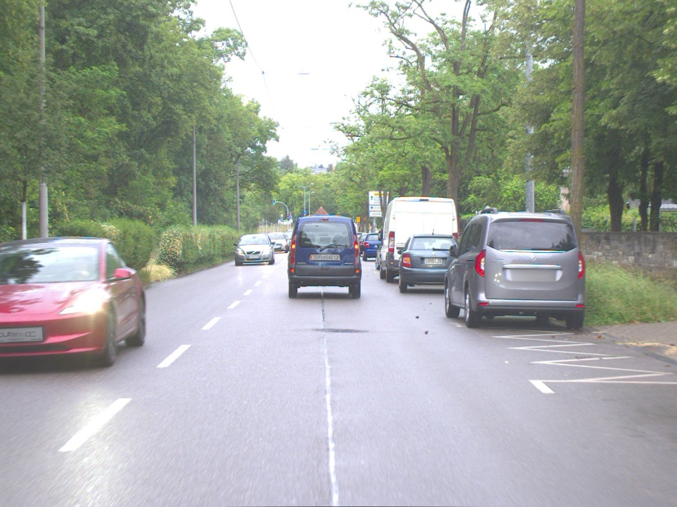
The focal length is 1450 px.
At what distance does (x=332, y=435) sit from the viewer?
10710 mm

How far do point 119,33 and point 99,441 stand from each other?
186 ft

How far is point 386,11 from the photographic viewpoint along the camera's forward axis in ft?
187

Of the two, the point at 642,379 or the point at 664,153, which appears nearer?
the point at 642,379

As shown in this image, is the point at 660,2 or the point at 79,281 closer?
the point at 79,281

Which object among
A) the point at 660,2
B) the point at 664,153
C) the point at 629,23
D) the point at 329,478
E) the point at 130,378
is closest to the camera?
the point at 329,478

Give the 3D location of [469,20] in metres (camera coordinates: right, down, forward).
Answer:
(5.39, -9.51, 59.39)

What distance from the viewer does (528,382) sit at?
14.5m

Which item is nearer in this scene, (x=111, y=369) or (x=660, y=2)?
(x=111, y=369)

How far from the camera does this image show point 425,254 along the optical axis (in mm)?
35081

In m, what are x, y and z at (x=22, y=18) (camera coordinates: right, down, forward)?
(-10.31, -7.63, 47.35)

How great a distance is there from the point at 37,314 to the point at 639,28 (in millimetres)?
19821

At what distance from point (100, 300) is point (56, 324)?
59 centimetres

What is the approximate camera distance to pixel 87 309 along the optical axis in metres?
15.8

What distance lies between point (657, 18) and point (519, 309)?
13.0m

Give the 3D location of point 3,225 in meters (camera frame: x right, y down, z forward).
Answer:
(-11.37, -0.95, 49.21)

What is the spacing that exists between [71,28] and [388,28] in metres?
15.9

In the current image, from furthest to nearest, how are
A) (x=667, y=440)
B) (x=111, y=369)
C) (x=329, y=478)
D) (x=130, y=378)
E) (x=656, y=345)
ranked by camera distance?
1. (x=656, y=345)
2. (x=111, y=369)
3. (x=130, y=378)
4. (x=667, y=440)
5. (x=329, y=478)

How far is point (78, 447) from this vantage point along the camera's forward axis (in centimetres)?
997

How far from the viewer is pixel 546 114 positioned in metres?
46.1

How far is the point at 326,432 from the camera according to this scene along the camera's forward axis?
35.8ft

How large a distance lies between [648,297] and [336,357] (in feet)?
25.9

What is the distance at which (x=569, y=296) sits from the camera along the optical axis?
863 inches
